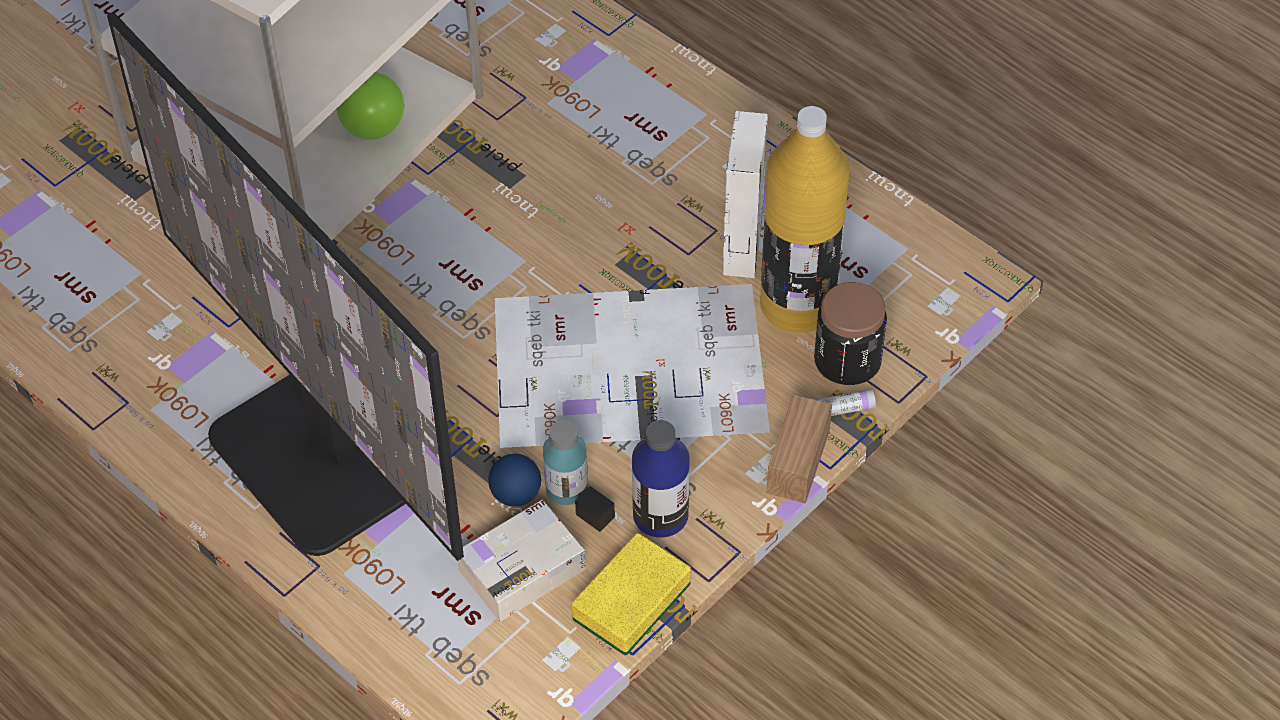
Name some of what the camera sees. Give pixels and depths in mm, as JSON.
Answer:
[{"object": "bottle", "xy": [660, 481], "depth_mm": 2423}]

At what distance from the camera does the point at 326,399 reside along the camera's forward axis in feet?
7.922

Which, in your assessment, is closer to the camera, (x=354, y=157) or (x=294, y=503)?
(x=294, y=503)

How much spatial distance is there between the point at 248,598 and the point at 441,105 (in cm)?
98.2

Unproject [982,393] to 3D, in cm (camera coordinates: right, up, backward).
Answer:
(54.2, -5.3, -372.2)

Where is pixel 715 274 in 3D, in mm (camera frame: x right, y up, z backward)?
(87, 99, -2724)

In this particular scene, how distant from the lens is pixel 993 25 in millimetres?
4212

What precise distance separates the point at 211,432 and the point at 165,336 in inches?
6.20

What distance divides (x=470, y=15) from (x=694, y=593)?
0.768m

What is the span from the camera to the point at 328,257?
2.158 metres

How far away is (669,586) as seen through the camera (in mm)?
2432

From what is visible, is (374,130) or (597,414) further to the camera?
(374,130)

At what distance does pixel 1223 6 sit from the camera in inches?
166.80

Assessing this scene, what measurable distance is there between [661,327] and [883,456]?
1051 millimetres

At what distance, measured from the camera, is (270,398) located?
2.610 meters

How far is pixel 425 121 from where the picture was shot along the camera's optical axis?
285.1 cm

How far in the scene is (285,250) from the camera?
7.401 feet

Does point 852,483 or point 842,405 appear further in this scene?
point 852,483
